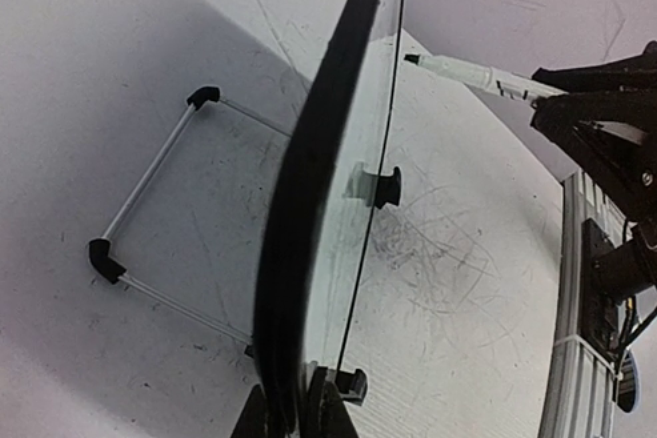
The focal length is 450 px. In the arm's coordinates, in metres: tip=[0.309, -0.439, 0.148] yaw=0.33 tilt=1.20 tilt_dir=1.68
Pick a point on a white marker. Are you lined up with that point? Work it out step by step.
White marker: at (493, 81)
Where the gripper would land, going straight down: (159, 437)
Offset right in the image ≈ 0.068 m
Offset up in the image ≈ 0.113 m
Image right, in the arm's axes = (cos(yaw), sin(yaw)) = (cos(0.33), sin(0.33)) = (0.946, 0.324)
Image up, in the arm's axes = (-sin(yaw), cos(yaw)) = (-0.324, 0.946)
Move = offset right × image right + offset up × image up = 0.068 × (0.946, 0.324) + 0.113 × (-0.324, 0.946) = (0.028, 0.129) m
Goal = tip + move = (0.309, -0.439) + (0.028, 0.129) = (0.337, -0.310) m
Distance to move = √(0.028² + 0.129²) = 0.132 m
Lined up (within 0.02 m)? 0.132 ≥ 0.02, so no
